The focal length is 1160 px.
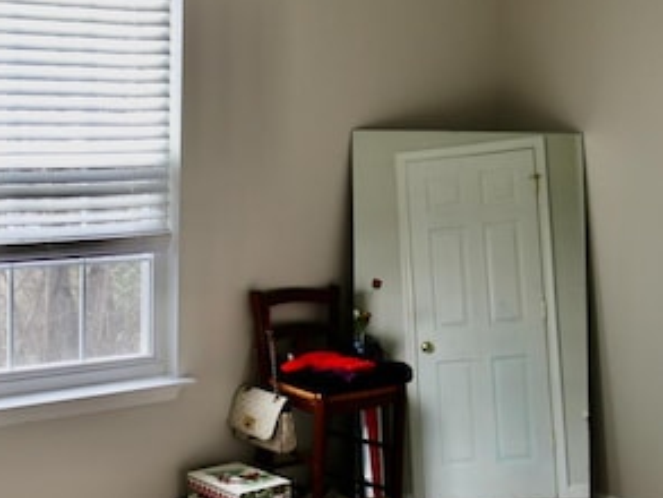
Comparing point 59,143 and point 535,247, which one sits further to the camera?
point 535,247

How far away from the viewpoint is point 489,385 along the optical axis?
4635 mm

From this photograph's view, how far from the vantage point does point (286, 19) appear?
4.34m

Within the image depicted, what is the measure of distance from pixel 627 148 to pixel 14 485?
8.63 feet

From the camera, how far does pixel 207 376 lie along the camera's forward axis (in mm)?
4249

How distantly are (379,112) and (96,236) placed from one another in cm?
137

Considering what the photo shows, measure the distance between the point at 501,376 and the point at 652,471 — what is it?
26.4 inches

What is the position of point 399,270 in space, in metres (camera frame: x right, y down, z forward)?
(0.26, 0.08, 4.58)

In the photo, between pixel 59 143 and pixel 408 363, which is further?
pixel 408 363

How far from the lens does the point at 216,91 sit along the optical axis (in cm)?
415

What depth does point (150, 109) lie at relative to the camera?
401cm

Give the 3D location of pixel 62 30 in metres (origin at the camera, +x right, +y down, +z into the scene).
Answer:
(-0.88, -0.72, 3.74)

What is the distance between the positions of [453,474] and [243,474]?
90cm

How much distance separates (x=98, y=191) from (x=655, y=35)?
2189mm

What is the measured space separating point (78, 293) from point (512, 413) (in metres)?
1.78

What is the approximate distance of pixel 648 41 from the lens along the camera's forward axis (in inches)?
180

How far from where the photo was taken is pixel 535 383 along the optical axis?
4.68m

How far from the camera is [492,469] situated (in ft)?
15.1

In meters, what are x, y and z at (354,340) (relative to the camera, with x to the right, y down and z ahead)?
(0.08, 0.35, 4.55)

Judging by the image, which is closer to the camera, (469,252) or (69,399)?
(69,399)

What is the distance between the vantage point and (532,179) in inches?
185
